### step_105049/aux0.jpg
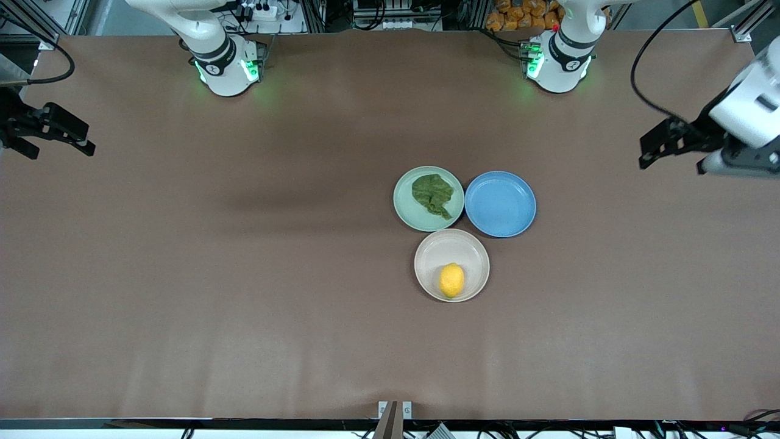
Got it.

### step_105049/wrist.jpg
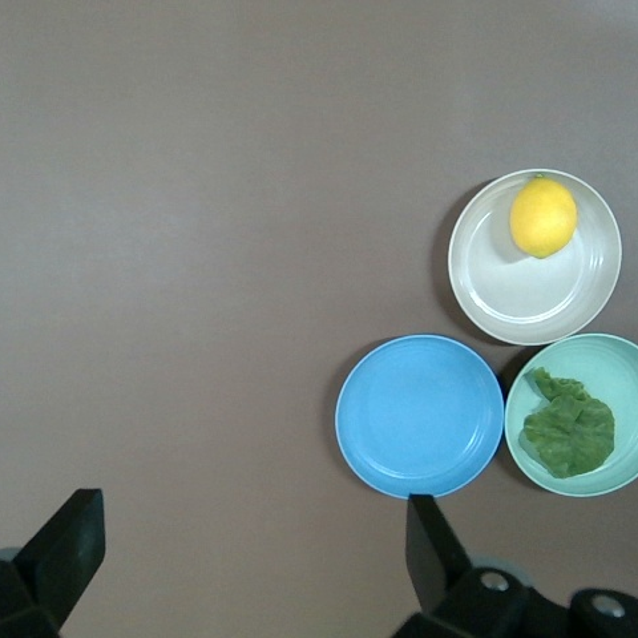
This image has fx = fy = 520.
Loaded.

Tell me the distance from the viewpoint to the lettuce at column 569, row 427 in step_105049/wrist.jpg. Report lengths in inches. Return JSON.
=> {"estimate_in": 23.6}
